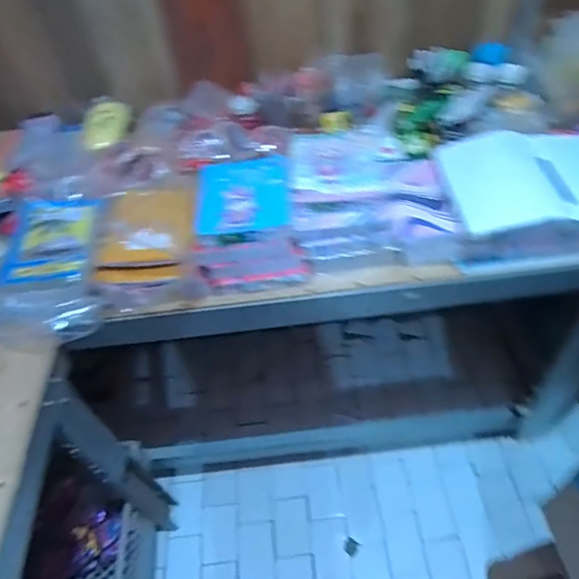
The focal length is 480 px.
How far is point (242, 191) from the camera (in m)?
0.849
